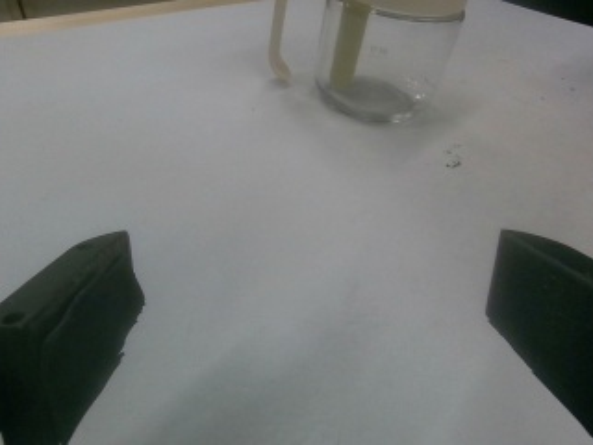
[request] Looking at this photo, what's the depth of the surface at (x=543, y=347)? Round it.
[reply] 3 inches
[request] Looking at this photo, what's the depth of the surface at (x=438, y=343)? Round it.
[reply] 6 inches
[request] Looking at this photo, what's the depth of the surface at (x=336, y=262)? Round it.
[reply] 7 inches
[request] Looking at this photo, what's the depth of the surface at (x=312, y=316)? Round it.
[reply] 6 inches
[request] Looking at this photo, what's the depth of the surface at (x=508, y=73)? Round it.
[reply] 15 inches
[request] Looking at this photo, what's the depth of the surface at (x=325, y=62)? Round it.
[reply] 10 inches
